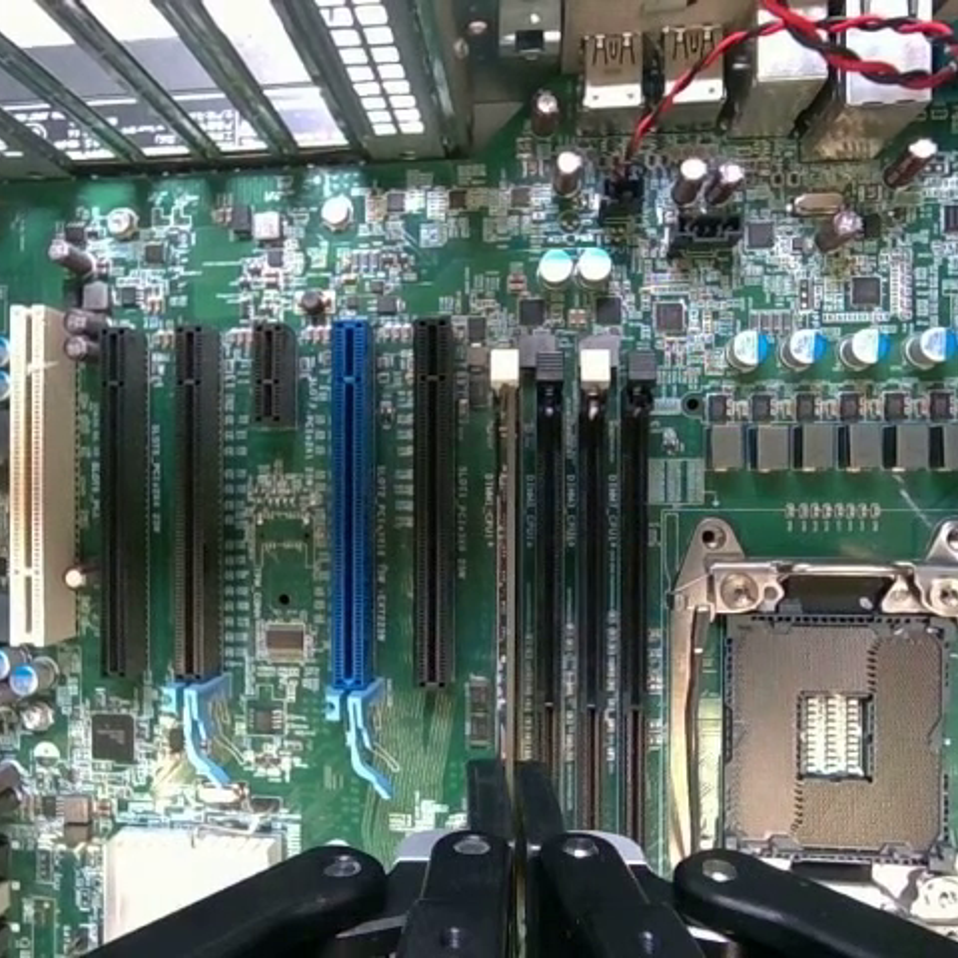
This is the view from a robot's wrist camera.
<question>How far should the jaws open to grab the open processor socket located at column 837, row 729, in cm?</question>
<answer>4.7</answer>
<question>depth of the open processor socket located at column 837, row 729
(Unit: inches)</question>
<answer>7.4</answer>
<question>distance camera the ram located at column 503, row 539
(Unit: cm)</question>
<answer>19.7</answer>
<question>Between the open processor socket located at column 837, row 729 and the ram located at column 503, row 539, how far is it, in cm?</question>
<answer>9.2</answer>
